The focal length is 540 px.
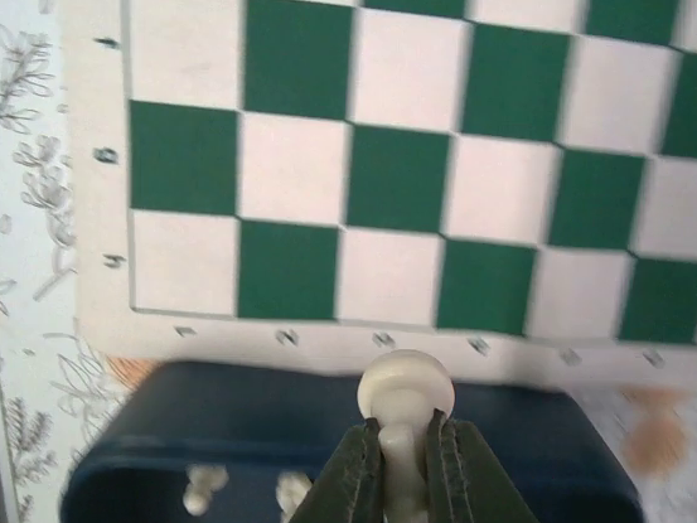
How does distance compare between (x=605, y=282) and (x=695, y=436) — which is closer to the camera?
(x=605, y=282)

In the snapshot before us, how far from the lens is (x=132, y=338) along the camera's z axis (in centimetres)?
21.2

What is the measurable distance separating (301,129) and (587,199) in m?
0.11

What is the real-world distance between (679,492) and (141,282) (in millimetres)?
245

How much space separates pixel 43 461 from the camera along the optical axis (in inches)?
9.09

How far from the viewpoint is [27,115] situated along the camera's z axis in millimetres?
192

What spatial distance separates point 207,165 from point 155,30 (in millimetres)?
45

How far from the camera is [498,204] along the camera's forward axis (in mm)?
193

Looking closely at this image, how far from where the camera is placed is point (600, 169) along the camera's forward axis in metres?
0.19

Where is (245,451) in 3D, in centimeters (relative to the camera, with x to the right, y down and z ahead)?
(-3.0, 5.7, 16.5)

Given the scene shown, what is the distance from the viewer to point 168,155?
0.632 ft

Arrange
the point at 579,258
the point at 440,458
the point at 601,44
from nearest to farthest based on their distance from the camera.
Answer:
the point at 440,458 → the point at 601,44 → the point at 579,258

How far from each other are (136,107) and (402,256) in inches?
4.10

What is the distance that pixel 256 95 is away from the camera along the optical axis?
18.6cm

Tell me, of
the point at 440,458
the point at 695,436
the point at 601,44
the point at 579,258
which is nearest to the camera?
the point at 440,458

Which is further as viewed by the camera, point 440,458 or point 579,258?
point 579,258

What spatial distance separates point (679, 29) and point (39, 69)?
0.22 metres

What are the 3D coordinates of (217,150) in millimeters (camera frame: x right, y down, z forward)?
(-45, -38, 192)

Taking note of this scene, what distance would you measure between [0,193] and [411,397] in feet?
0.58

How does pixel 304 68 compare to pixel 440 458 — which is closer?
pixel 440 458

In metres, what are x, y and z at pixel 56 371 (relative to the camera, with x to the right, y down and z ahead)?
(-0.112, 0.042, 0.219)

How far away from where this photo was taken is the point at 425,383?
96 millimetres

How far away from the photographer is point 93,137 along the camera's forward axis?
0.631 feet
